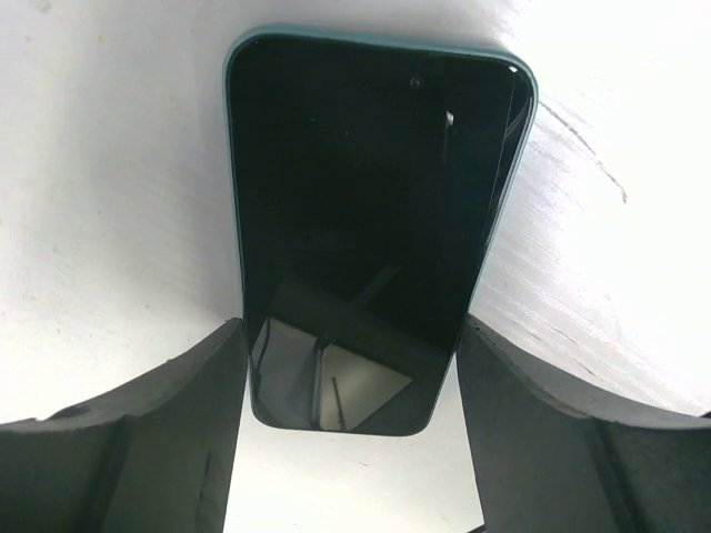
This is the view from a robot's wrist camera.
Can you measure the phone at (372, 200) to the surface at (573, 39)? Roughly 5.9 cm in a straight line.
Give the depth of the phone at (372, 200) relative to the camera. Depth: 11.6 cm.
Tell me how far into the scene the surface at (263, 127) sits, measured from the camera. Somewhere near 10.6 cm.
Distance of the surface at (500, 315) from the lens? I'd estimate 14.7 cm.
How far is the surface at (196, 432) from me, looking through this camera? About 9.5 cm from the camera.
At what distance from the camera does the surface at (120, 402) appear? Roughly 7.8 cm from the viewpoint.
